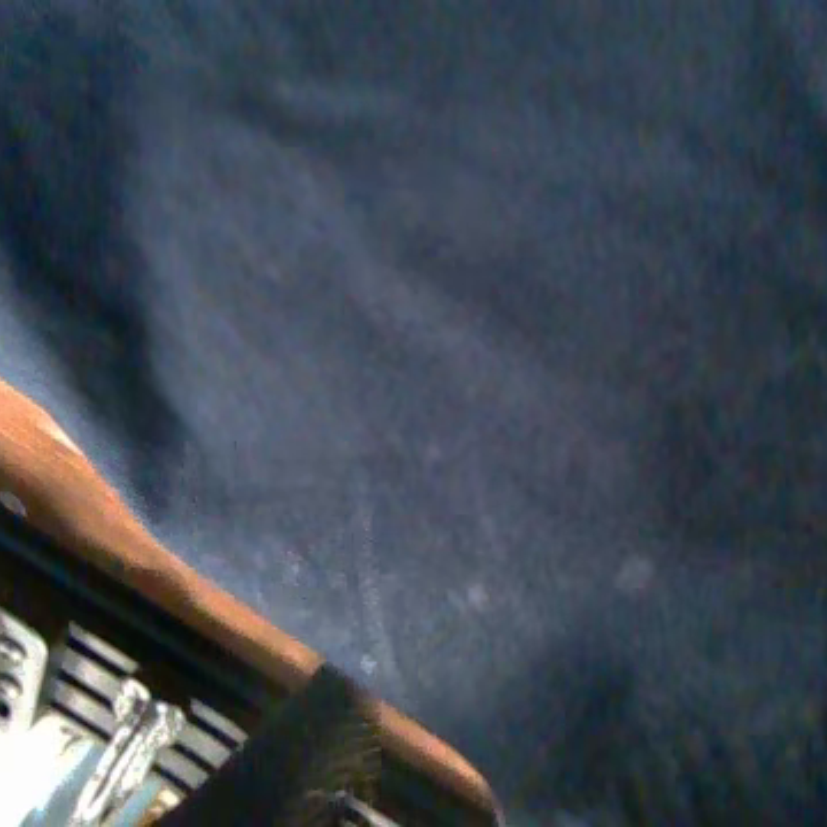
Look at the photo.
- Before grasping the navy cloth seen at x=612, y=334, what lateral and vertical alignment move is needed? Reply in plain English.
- 0.024 m to the right and 0.026 m up, then it's aligned.
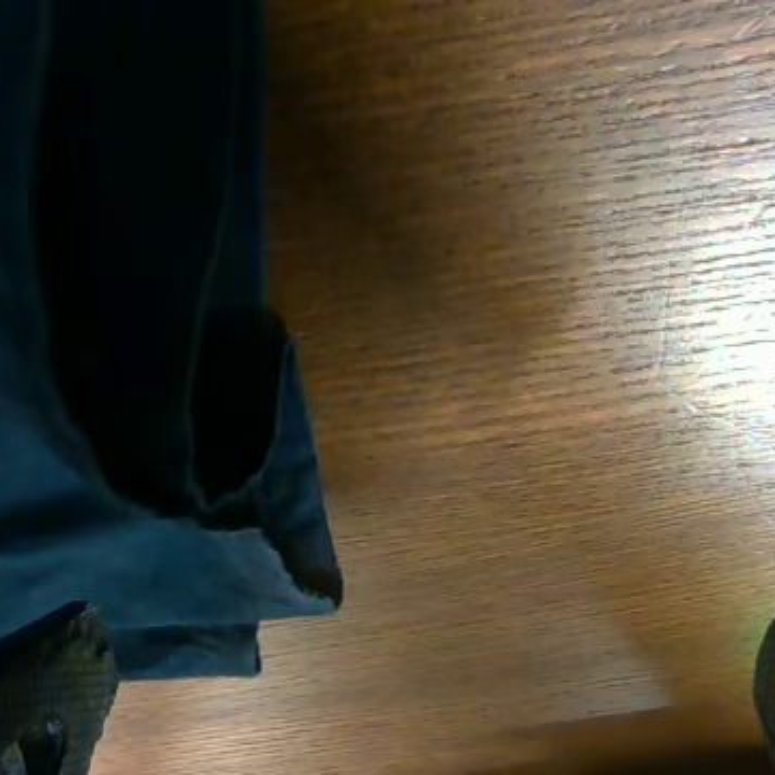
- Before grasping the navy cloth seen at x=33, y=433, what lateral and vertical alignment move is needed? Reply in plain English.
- 0.072 m to the left and 0.011 m up, then it's aligned.
